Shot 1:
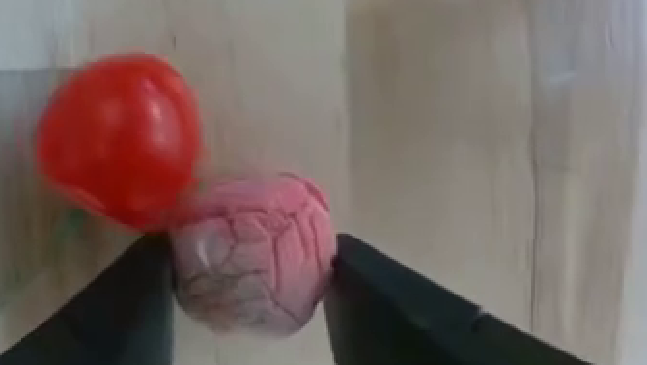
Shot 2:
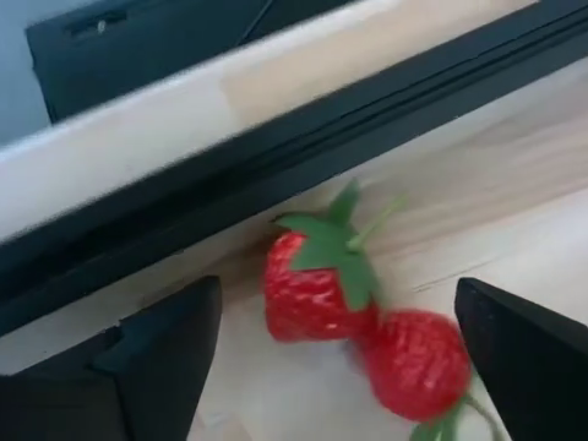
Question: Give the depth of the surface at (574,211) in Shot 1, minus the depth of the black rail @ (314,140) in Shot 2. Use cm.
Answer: 3.2

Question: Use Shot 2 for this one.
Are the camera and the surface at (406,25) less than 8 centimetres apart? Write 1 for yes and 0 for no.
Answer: 0

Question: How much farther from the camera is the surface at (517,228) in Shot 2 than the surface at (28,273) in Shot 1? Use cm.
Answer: 3.1

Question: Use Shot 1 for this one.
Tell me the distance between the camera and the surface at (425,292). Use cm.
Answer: 8.6

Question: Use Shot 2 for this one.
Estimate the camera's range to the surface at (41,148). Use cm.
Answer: 10.5

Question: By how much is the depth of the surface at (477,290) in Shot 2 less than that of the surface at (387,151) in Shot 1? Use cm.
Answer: 2.2

